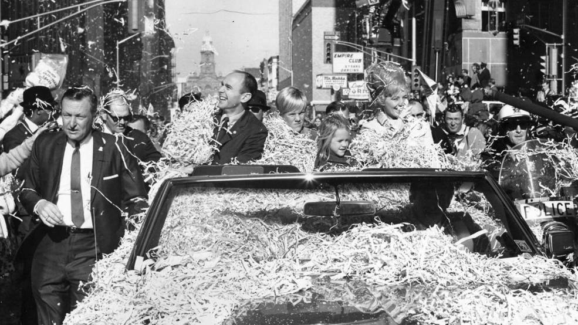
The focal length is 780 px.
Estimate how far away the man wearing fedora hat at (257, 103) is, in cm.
756.6
